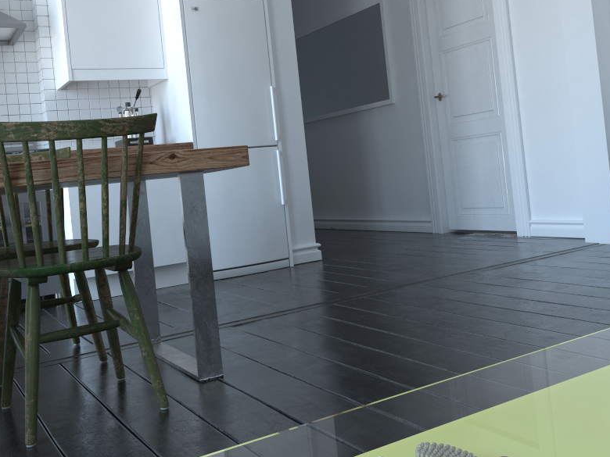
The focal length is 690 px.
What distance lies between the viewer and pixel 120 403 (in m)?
2.06

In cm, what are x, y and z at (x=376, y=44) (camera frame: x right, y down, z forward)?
(65, -166, 613)

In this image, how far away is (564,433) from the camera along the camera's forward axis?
8.36 m

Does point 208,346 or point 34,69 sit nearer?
point 208,346

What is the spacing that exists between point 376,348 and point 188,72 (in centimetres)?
251

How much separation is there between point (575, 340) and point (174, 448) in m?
5.48

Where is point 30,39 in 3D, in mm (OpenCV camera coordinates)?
(-1862, -1278, 4539)

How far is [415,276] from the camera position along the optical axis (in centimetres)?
372

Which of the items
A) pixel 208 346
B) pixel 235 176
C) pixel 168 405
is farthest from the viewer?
pixel 235 176

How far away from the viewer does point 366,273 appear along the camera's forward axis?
401 cm

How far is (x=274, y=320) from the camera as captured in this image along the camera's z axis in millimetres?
2993

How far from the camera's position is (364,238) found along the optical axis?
5.95 m

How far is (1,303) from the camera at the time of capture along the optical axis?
239cm

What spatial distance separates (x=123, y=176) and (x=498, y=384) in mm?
6161

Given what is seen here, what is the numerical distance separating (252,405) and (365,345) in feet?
2.04

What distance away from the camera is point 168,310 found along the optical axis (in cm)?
348

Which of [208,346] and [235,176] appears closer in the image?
[208,346]

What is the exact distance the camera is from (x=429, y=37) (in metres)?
5.63

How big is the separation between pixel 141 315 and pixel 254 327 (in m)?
0.98

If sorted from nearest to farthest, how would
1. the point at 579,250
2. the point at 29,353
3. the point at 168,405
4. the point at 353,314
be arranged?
1. the point at 29,353
2. the point at 168,405
3. the point at 353,314
4. the point at 579,250

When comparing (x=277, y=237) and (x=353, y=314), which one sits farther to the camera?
(x=277, y=237)

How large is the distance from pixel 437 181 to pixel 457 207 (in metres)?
0.27

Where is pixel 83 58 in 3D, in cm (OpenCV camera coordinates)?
(-139, -106, 421)
